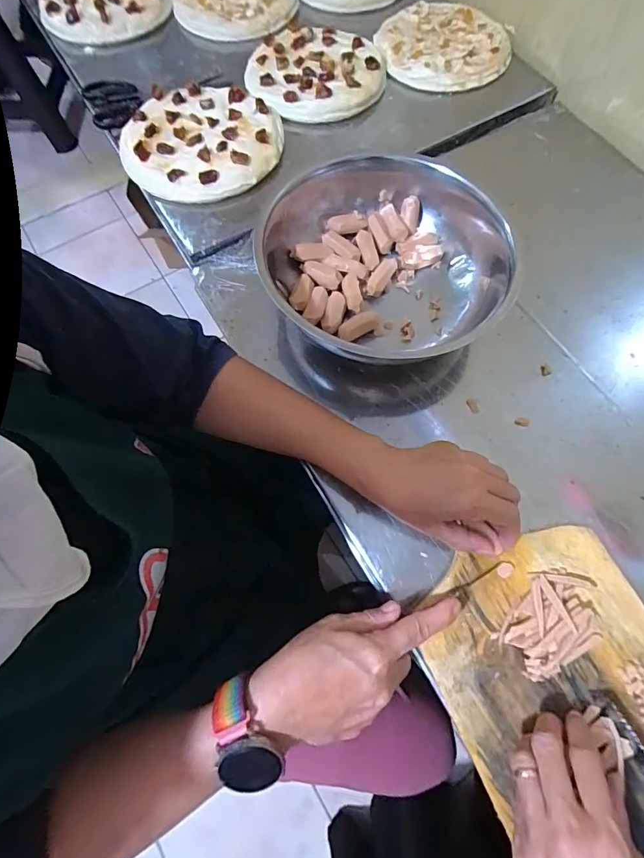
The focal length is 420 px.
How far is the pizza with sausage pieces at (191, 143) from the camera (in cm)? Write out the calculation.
Edges: (118, 143), (284, 143)
Real span ≈ 21.5 cm
Span in the image = 284 - 118 = 166 px
Distance from the camera = focal length · real span / span in the image = 420 · 21.5 / 166 = 54.4 cm
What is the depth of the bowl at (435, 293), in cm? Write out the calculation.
Edges: (255, 260), (518, 260)
Real span ≈ 28.6 cm
Span in the image = 518 - 255 = 263 px
Distance from the camera = focal length · real span / span in the image = 420 · 28.6 / 263 = 45.7 cm
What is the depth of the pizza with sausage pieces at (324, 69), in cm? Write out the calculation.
Edges: (243, 75), (386, 74)
Real span ≈ 20.4 cm
Span in the image = √((386 - 243)² + (75 - 74)²) = 143 px
Distance from the camera = focal length · real span / span in the image = 420 · 20.4 / 143 = 59.9 cm
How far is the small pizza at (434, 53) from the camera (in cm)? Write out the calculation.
Edges: (373, 44), (512, 50)
Real span ≈ 20.9 cm
Span in the image = √((512 - 373)² + (50 - 44)²) = 139 px
Distance from the camera = focal length · real span / span in the image = 420 · 20.9 / 139 = 63.2 cm
